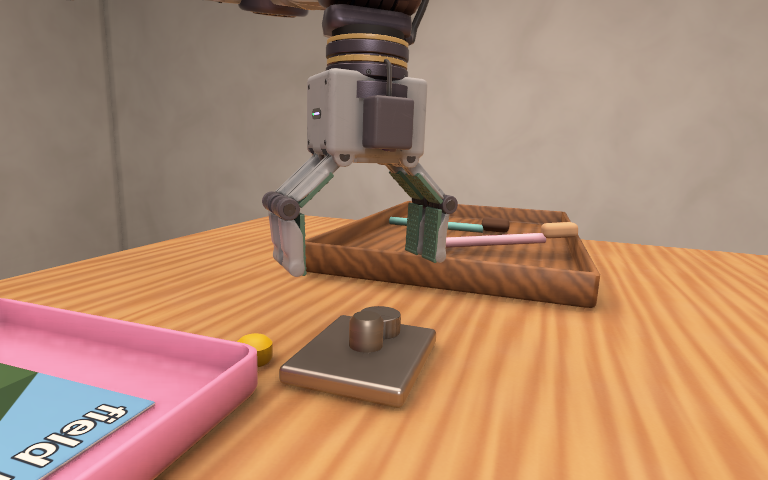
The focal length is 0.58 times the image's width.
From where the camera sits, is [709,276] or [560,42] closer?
[709,276]

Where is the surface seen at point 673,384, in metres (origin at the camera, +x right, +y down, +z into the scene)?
(0.213, 0.107, 0.333)

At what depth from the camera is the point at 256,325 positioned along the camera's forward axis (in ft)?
1.356

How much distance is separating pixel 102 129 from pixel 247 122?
114.1 centimetres

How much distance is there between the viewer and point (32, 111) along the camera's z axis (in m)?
2.745

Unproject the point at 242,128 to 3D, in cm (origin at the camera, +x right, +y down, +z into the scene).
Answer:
(-92.7, -73.0, 295.4)

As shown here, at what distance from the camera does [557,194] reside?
2.434 m

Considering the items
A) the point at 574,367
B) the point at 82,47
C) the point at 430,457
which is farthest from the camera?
the point at 82,47

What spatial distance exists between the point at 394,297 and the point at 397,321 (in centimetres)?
14.0

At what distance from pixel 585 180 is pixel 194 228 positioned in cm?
256.8

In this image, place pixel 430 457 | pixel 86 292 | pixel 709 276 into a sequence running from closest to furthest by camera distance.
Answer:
pixel 430 457 < pixel 86 292 < pixel 709 276

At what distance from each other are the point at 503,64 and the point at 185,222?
236.4 centimetres

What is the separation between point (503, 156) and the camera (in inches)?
97.80

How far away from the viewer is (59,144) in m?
2.921

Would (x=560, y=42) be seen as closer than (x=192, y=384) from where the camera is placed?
No

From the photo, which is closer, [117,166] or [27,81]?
[27,81]

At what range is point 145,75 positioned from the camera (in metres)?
3.114

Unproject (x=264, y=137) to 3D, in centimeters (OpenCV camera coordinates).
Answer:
(-77.3, -66.3, 291.7)

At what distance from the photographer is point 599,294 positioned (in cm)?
54.2

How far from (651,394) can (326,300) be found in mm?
305

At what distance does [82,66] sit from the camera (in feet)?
9.902

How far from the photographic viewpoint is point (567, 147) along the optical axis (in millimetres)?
2377

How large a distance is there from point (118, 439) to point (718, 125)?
105.11 inches
